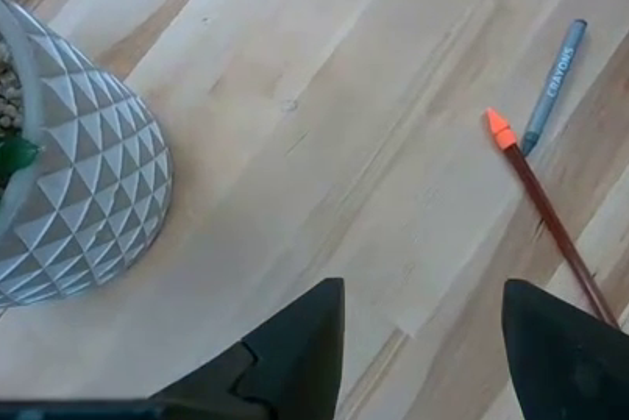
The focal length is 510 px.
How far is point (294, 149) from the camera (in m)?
0.290
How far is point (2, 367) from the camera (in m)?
0.276
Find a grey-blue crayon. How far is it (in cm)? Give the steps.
Position in the image: (575, 35)
Edge pixels: (524, 153), (580, 19)
Size in pixels = √((580 - 524)² + (153 - 19)²) = 145 px
Real size ≈ 8.8 cm
Distance from the camera = focal length × real size / size in pixels = 510 × 8.8 / 145 = 31.0 cm
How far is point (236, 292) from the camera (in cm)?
28.2
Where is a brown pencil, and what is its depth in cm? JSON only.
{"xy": [501, 131], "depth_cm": 28.5}
